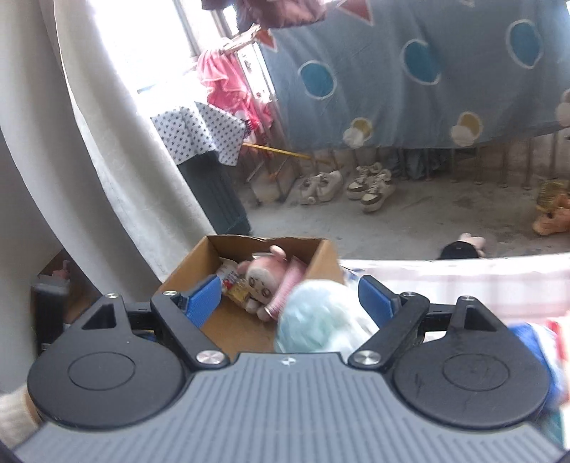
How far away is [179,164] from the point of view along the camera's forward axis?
1.092 m

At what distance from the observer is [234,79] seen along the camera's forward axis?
161.7cm

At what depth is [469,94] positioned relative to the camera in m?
0.912

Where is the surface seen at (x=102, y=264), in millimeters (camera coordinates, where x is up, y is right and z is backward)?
(-169, -669, -769)

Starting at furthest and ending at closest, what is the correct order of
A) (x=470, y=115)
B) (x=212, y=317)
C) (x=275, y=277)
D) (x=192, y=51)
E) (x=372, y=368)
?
(x=192, y=51) → (x=470, y=115) → (x=212, y=317) → (x=275, y=277) → (x=372, y=368)

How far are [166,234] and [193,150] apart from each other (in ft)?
1.395

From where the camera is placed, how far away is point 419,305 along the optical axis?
79 mm

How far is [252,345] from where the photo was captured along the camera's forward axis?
1.419 feet

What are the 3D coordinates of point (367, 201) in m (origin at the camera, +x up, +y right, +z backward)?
(0.081, 0.407, -1.328)

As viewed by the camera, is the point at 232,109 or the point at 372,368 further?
the point at 232,109

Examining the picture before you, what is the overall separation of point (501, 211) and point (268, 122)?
5.305ft

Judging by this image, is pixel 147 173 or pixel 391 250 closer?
pixel 147 173

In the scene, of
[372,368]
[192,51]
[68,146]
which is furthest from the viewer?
[192,51]

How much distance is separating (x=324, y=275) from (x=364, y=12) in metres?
1.277

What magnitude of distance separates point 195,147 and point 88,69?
61.5cm

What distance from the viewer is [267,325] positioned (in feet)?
1.515

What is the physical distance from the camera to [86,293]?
785 mm

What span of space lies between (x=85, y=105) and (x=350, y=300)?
0.904 metres

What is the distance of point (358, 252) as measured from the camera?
3.805 feet

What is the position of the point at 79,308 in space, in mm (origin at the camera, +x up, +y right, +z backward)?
(-363, -834, -760)

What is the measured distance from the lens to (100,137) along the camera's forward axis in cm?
67.0

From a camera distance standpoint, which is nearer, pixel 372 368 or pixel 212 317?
pixel 372 368

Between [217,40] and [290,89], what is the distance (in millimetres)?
850
